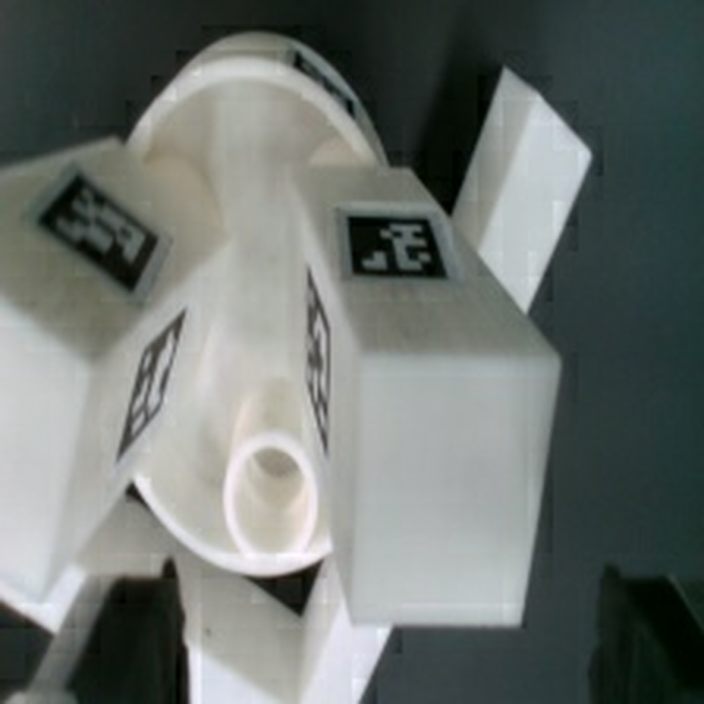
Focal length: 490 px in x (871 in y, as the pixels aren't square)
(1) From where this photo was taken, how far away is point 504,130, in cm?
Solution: 15.6 cm
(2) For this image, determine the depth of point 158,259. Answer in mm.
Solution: 122 mm
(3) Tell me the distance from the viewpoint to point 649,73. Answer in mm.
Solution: 172 mm
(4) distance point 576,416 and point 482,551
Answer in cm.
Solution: 12.6 cm
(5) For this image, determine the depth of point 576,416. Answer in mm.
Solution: 204 mm
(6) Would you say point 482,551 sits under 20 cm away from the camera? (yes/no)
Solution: yes
